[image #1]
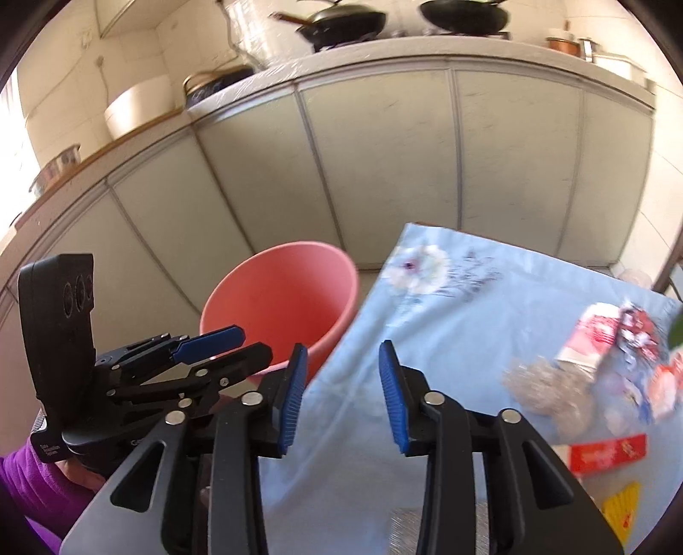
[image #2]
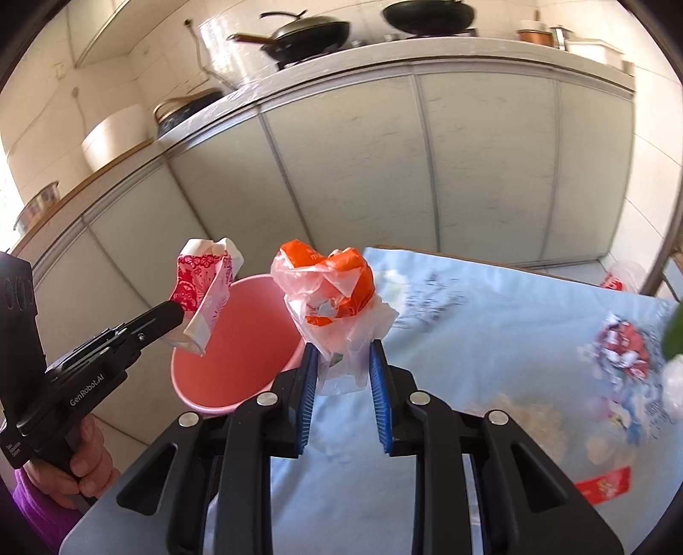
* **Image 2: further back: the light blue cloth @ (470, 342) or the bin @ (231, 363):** bin
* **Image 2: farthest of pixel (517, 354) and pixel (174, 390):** pixel (174, 390)
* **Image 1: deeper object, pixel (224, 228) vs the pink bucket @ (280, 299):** pixel (224, 228)
